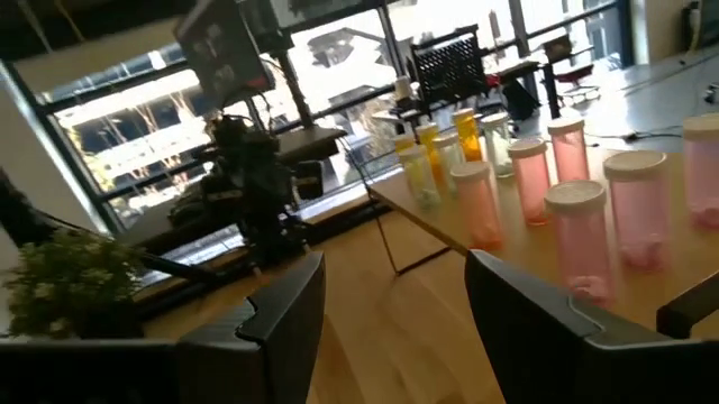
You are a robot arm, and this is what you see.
Prompt: To grab the pink medicine bottle at [575, 198], do I steer left or right?
Response: Right.

Prompt: What's the distance to the pink medicine bottle at [575, 198] from the camera position, in mm? Roughly is fine. Write numbers in words.
Response: One hundred seventy-one millimetres.

